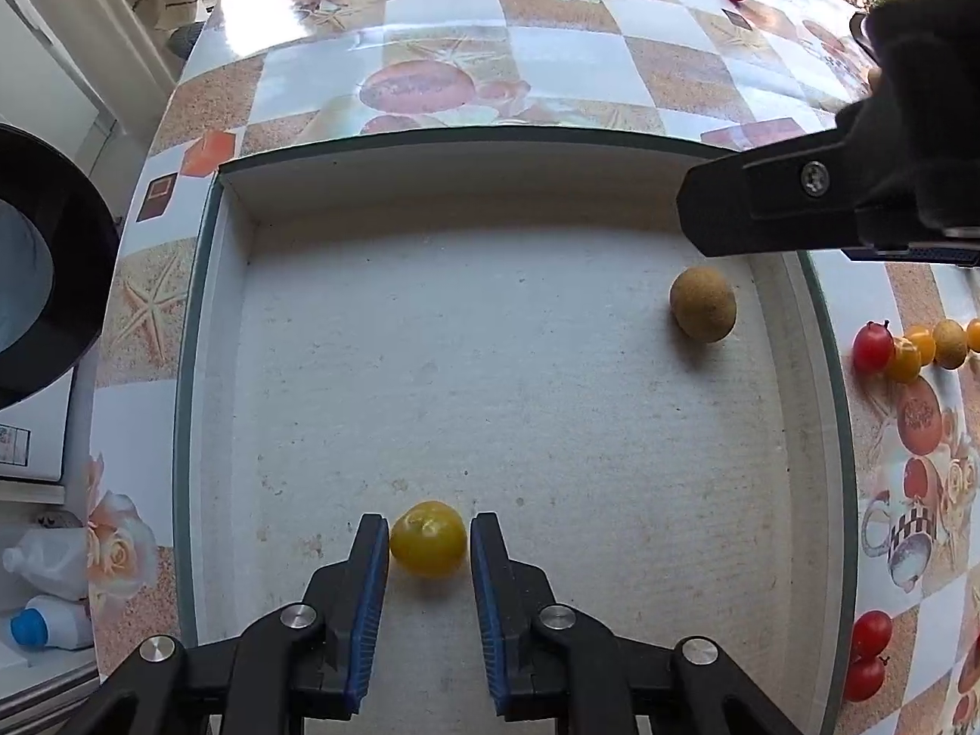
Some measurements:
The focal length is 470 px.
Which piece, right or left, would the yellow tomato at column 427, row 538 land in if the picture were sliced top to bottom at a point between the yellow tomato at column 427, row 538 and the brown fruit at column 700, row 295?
left
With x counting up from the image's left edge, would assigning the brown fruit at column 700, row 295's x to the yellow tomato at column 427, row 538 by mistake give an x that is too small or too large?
too large
